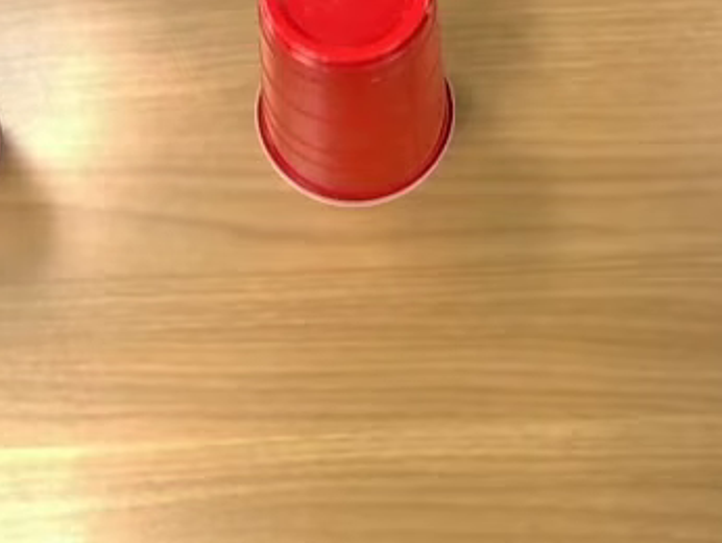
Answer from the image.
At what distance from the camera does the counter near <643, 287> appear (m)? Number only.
0.375
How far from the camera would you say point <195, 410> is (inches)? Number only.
14.5
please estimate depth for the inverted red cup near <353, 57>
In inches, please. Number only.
11.0
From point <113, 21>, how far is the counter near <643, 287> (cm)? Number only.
29.2
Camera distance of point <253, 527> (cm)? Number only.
35.7
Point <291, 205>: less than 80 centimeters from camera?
Yes
